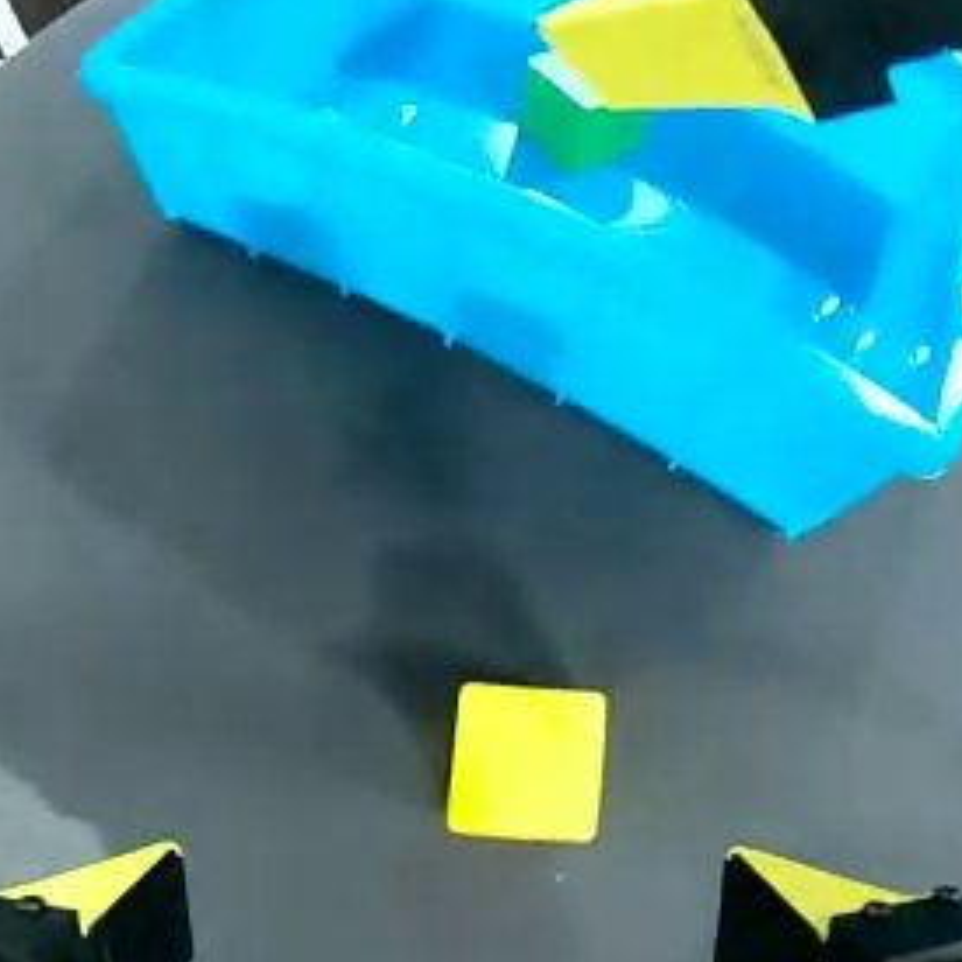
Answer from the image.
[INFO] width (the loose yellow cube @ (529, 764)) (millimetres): 31
